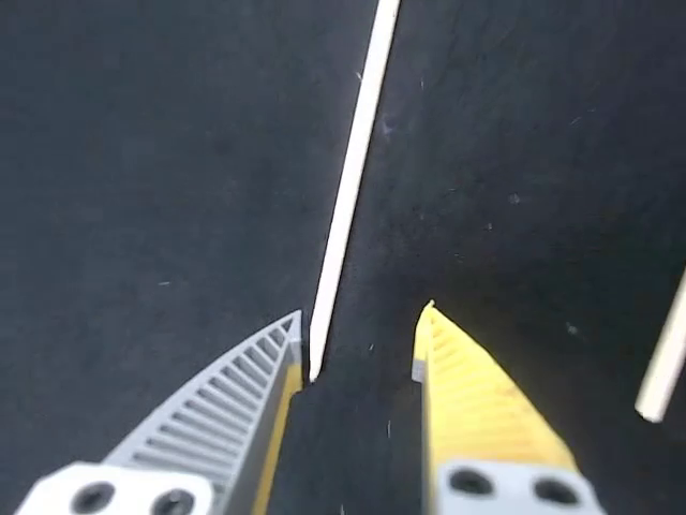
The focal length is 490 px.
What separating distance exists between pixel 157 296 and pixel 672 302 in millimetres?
162

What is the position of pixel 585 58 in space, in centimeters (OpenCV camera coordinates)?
(7.6, -5.8, 14.7)

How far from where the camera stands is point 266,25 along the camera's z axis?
0.519ft

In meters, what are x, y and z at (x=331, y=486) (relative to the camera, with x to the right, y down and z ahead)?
(0.000, 0.077, 0.161)

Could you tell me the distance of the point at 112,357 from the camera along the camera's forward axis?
16.8 cm

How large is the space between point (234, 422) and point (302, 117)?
0.329 feet

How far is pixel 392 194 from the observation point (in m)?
0.155

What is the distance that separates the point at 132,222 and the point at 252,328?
54 millimetres

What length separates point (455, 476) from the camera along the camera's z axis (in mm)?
76

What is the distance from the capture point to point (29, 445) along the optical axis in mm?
174

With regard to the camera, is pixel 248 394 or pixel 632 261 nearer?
pixel 248 394

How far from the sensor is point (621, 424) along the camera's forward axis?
149 mm

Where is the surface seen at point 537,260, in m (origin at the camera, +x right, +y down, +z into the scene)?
(0.063, 0.003, 0.150)

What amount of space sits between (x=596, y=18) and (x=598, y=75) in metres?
0.017

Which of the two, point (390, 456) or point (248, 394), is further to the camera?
point (390, 456)

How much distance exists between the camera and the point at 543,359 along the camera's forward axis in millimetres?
151

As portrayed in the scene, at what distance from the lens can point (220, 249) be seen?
0.162 meters

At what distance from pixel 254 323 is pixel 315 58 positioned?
0.289 feet

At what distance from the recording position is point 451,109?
0.498 feet

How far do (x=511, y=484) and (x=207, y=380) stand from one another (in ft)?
0.200

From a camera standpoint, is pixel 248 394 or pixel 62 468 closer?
pixel 248 394
